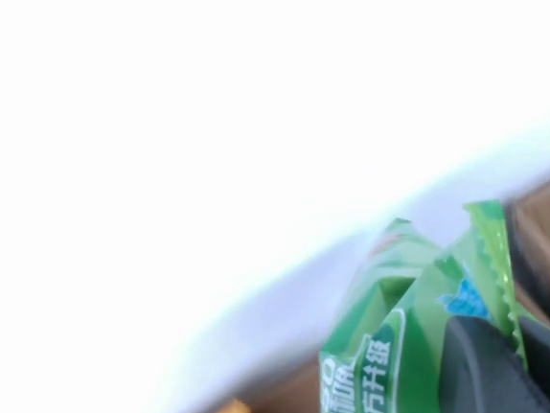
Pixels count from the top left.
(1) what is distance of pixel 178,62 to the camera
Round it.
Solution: From the viewpoint of this photo, pixel 178,62 is 28 centimeters away.
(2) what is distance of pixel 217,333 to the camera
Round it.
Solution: From the viewpoint of this photo, pixel 217,333 is 40 centimeters away.
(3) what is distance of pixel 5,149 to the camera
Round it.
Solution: From the viewpoint of this photo, pixel 5,149 is 28 centimeters away.
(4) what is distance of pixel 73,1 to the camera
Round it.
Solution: From the viewpoint of this photo, pixel 73,1 is 25 centimeters away.
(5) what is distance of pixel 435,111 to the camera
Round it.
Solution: From the viewpoint of this photo, pixel 435,111 is 33 centimeters away.
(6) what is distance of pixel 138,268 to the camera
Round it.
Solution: From the viewpoint of this photo, pixel 138,268 is 34 centimeters away.
